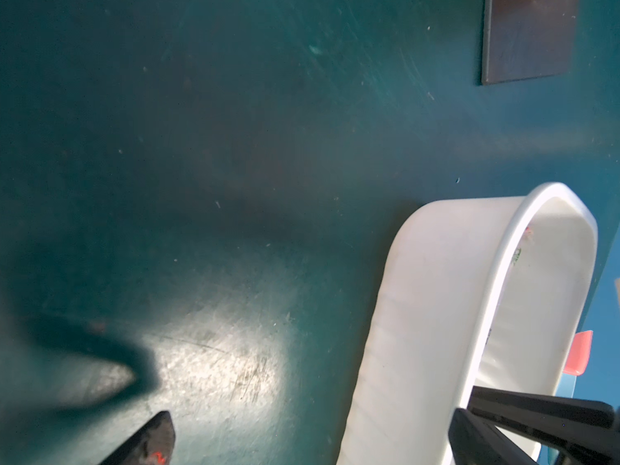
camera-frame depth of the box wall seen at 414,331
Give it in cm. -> 12.7 centimeters.
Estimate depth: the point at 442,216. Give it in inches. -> 5.3 inches.
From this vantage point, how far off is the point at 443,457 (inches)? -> 4.1 inches.
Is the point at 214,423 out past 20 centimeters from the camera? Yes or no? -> No.
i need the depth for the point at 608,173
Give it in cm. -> 39.6 centimeters.
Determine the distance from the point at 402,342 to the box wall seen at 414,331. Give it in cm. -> 0.9 centimeters.
